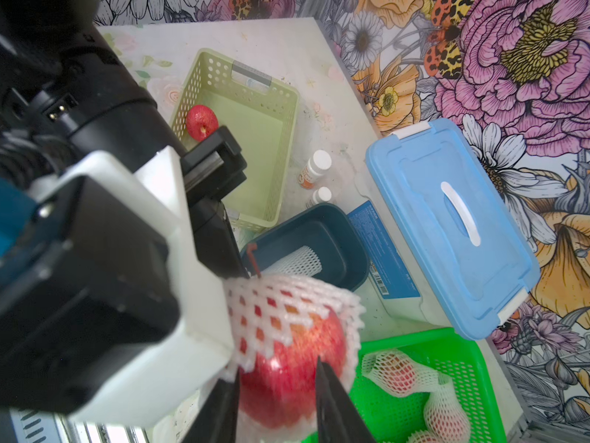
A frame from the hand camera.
The estimated distance from the apple at (294, 352) to the bright green basket at (474, 367) is 54.3 cm.
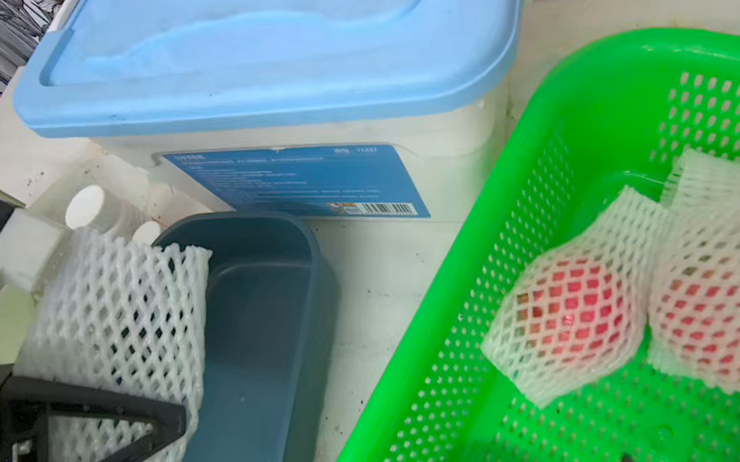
The estimated distance from the bin at (308, 364) to the spot at (143, 58) is 20.6 cm.
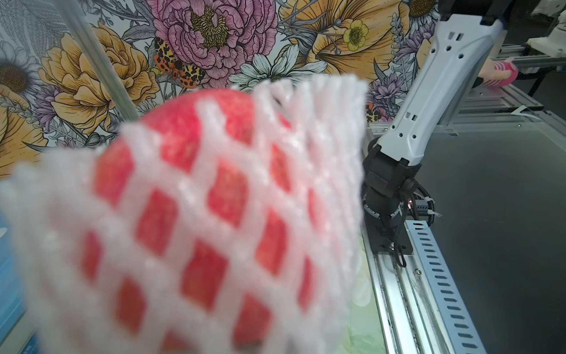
The estimated distance from the spot at (250, 323) to the spot at (140, 90) is 83.5 cm.
